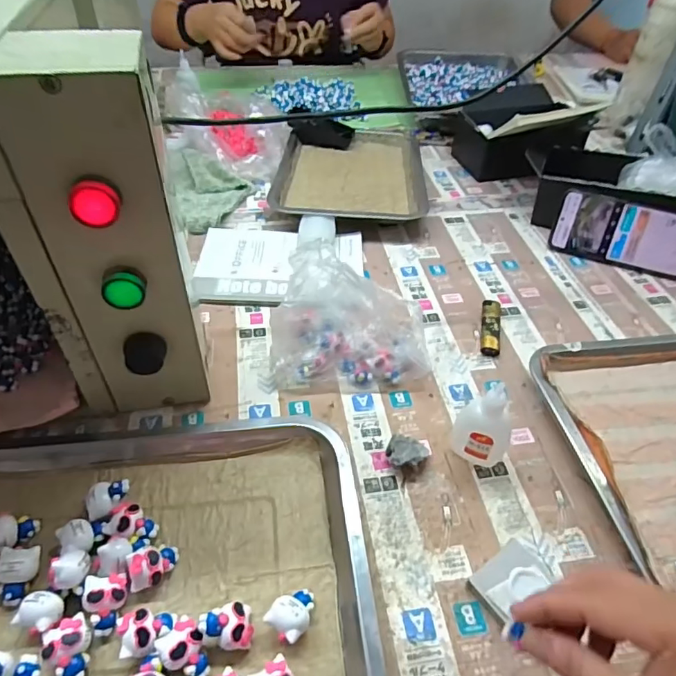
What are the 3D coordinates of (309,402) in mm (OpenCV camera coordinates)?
(-27, 59, 464)

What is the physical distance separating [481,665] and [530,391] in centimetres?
24.6

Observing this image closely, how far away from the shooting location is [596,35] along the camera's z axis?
43.91 inches

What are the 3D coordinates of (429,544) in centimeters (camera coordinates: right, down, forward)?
(6.9, 15.5, 37.6)

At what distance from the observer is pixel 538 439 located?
0.45 metres

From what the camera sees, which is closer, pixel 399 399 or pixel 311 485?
pixel 311 485

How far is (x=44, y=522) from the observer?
1.208 feet

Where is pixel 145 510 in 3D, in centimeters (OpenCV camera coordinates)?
(-14.5, 13.0, 37.8)

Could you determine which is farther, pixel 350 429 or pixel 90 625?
pixel 350 429

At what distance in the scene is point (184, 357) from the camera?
1.348 ft

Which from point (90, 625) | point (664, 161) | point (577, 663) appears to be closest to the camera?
point (577, 663)

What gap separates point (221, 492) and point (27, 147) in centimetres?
26.8

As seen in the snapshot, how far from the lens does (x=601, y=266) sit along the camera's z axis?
625 millimetres

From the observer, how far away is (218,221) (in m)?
0.64

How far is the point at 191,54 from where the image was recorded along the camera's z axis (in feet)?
3.53

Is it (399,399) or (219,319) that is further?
(219,319)

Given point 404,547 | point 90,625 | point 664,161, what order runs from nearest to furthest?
point 90,625
point 404,547
point 664,161

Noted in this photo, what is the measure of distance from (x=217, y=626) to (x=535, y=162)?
0.63 metres

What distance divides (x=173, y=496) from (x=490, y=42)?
184.3 centimetres

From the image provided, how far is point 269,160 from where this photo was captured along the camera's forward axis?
74.7cm

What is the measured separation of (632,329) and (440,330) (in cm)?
21.2

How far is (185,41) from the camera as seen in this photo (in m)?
1.00

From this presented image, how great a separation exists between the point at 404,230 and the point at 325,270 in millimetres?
246
